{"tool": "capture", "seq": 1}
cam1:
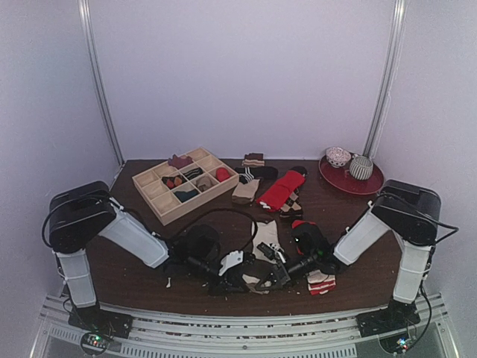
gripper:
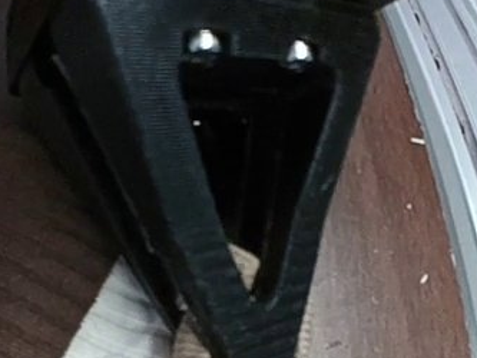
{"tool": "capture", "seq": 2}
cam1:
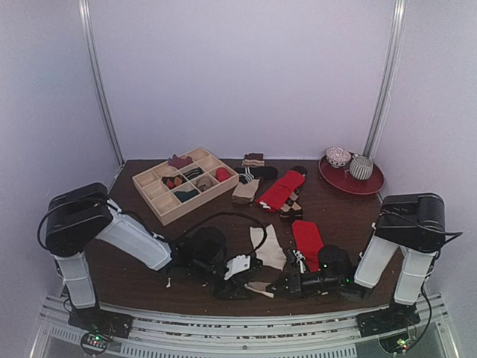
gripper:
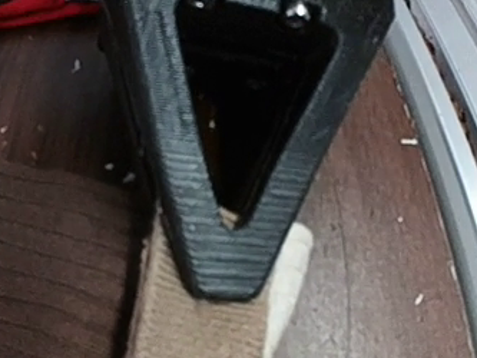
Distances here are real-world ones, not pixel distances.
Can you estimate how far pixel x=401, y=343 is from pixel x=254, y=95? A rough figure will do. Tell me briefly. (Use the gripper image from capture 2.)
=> 8 centimetres
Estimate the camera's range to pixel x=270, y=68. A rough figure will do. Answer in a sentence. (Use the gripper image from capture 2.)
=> It's 12 centimetres away.
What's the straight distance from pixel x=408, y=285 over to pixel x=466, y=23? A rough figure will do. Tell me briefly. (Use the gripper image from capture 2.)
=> 15 centimetres
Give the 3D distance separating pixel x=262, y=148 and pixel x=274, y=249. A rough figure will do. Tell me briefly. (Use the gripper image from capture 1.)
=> Estimated: 2 centimetres.
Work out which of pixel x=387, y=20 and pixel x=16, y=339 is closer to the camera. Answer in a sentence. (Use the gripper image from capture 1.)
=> Pixel x=16, y=339 is closer to the camera.
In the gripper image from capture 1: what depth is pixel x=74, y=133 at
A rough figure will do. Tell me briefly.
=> About 9 centimetres from the camera.
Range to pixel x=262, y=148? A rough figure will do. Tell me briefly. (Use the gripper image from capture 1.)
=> 11 centimetres from the camera.
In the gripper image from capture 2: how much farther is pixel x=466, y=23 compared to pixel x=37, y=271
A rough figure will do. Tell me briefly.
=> Close to 9 centimetres.
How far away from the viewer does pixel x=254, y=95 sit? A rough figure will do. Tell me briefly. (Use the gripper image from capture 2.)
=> Roughly 12 centimetres.
